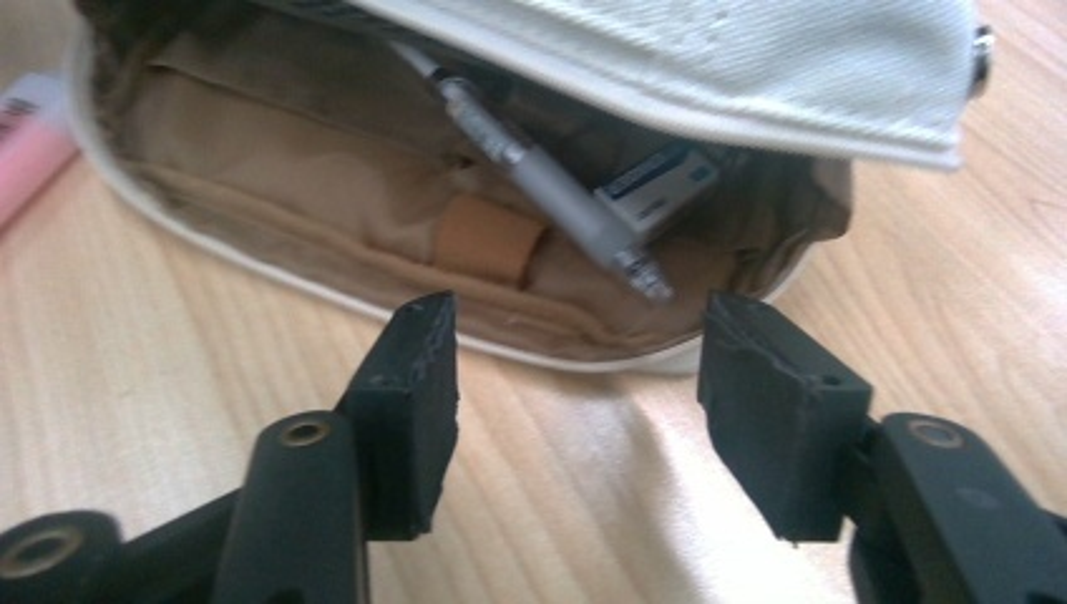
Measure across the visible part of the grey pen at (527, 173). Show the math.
Real size ~ 1.1 cm
Opposite edges: (517, 184), (547, 154)
Size in pixels = sqrt((547 - 517)**2 + (184 - 154)**2) = 42 px
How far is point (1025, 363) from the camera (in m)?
0.142
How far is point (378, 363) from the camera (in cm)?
7.7
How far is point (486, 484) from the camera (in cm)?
13.1
